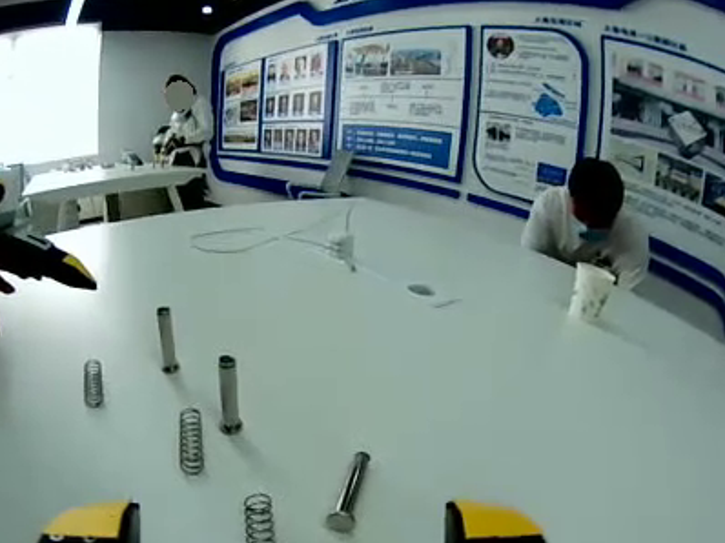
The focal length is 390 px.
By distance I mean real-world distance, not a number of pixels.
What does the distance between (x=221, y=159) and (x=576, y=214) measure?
4.478m

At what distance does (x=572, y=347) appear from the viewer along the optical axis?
45.3 cm

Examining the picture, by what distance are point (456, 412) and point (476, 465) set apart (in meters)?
0.060

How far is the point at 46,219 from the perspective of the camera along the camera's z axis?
1991 millimetres

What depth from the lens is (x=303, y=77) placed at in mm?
3245

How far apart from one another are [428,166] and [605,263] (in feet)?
5.107

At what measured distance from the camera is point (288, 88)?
3431 millimetres

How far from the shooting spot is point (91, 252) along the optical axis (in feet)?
1.872

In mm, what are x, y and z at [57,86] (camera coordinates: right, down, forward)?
(-3354, -2380, 3045)

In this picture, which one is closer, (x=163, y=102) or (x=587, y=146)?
(x=587, y=146)

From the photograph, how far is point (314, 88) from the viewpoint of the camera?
3181 millimetres

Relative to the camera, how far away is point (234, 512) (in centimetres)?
17.6

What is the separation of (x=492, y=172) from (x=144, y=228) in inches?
79.38

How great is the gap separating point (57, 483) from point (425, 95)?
8.915 ft

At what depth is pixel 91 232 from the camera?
0.703m

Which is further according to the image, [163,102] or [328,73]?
[163,102]

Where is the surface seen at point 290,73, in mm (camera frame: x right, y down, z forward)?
(-611, -1953, 3353)

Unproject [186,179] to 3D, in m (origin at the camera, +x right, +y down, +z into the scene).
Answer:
(-1.096, -0.624, 2.233)

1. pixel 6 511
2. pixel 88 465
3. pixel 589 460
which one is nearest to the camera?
pixel 6 511

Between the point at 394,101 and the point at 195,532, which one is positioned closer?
the point at 195,532

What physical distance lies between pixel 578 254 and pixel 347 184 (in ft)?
7.189

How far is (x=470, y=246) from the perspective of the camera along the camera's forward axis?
0.888 metres

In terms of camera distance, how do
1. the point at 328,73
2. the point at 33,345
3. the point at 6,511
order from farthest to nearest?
the point at 328,73, the point at 33,345, the point at 6,511
